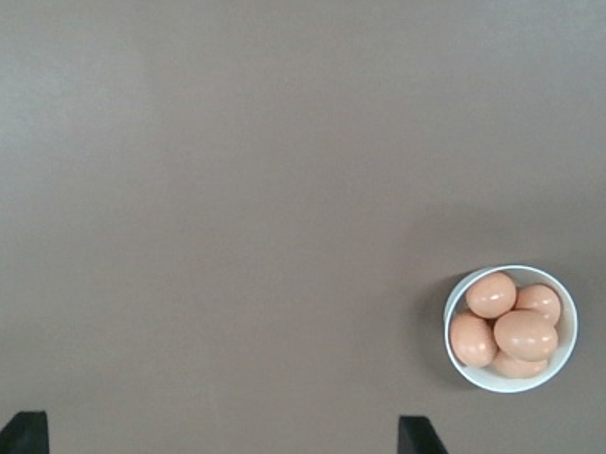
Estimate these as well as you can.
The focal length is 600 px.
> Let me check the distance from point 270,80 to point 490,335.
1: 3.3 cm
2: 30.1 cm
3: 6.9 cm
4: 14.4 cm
2: 30.1 cm
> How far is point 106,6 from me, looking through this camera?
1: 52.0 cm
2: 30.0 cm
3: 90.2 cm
1: 52.0 cm
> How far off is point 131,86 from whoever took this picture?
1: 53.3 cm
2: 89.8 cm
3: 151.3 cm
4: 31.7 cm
1: 53.3 cm
